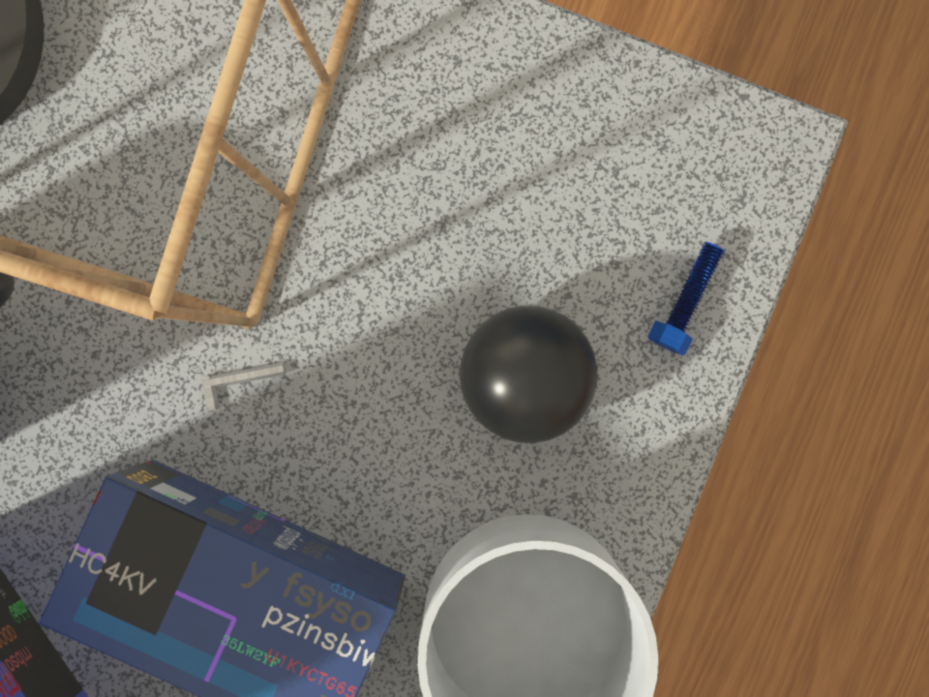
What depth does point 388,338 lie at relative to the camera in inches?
23.06

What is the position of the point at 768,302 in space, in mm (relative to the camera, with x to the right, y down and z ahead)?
(132, -20, 586)

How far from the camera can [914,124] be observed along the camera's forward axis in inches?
56.81

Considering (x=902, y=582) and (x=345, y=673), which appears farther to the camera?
(x=902, y=582)

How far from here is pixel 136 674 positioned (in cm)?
58.6

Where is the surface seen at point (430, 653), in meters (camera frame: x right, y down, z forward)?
(-0.014, 0.123, 0.544)

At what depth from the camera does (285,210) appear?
1.898 feet

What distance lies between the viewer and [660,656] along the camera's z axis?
1443mm

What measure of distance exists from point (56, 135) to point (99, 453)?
139 millimetres

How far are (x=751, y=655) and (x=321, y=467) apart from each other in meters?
0.972

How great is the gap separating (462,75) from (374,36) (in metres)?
0.041

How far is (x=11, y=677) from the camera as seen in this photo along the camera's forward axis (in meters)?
0.530

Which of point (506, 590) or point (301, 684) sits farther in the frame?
point (506, 590)

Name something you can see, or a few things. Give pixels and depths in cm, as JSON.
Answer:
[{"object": "box", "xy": [220, 592], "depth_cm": 50.7}, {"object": "ball", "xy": [528, 374], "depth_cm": 52.9}]

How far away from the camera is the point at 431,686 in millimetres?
512

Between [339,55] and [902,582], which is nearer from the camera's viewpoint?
[339,55]

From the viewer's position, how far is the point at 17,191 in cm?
58.6

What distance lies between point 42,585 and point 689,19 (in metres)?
1.057
